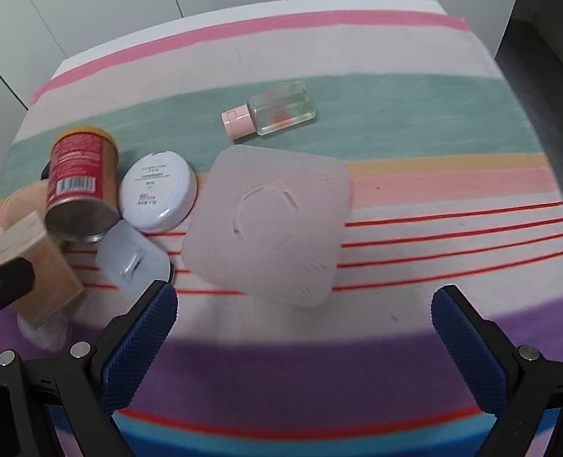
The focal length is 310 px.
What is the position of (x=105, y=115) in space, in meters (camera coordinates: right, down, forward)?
(-0.176, -0.105, 0.250)

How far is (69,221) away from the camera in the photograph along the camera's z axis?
0.169m

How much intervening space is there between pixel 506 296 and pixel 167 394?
202 millimetres

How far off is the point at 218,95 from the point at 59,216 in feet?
0.510

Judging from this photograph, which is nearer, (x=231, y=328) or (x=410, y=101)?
(x=231, y=328)

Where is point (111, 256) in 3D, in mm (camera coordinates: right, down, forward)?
(-110, 21, 177)

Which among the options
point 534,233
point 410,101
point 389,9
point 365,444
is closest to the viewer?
point 365,444

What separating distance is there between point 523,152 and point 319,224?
16.7 centimetres

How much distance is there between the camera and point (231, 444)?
0.135 meters

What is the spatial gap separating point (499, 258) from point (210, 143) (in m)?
0.208

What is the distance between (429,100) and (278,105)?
117 millimetres

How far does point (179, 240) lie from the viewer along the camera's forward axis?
186 mm

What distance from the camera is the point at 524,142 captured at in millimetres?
174

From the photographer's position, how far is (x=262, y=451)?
0.430ft

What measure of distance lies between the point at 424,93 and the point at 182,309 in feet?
0.756

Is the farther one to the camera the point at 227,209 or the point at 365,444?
the point at 227,209

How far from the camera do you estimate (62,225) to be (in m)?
0.168

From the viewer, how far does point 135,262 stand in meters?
0.173

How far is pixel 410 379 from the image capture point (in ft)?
0.442

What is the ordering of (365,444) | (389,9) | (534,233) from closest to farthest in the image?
(365,444) < (534,233) < (389,9)

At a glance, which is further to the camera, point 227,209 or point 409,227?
point 227,209

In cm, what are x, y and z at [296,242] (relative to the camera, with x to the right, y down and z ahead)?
(0.9, 0.8, 17.4)

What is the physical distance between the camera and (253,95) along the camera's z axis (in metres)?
0.226
